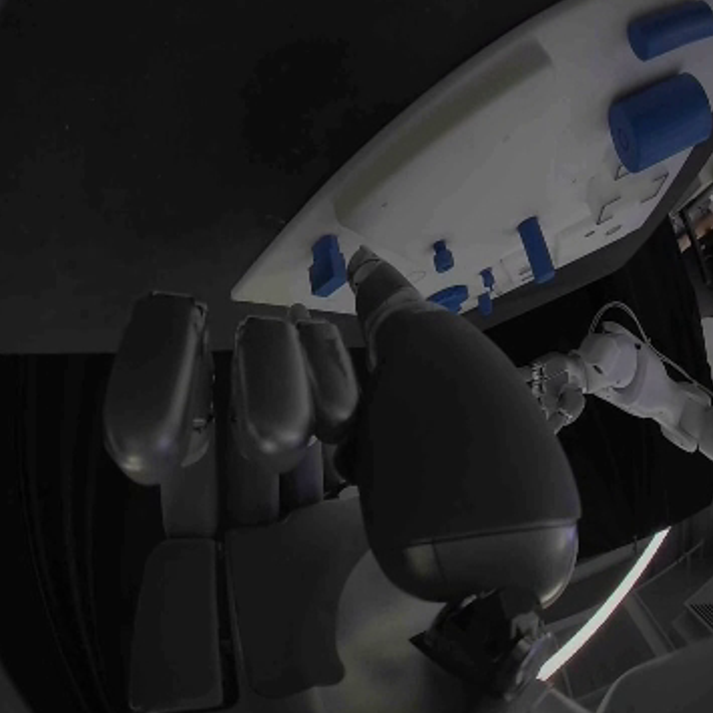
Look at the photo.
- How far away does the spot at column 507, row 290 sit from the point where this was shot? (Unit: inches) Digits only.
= 15
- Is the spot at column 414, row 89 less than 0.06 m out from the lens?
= no
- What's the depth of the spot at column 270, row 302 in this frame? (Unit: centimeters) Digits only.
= 22
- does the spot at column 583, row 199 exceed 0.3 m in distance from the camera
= no
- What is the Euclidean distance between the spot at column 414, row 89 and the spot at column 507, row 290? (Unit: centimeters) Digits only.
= 37
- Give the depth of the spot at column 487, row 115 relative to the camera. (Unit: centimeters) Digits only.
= 8
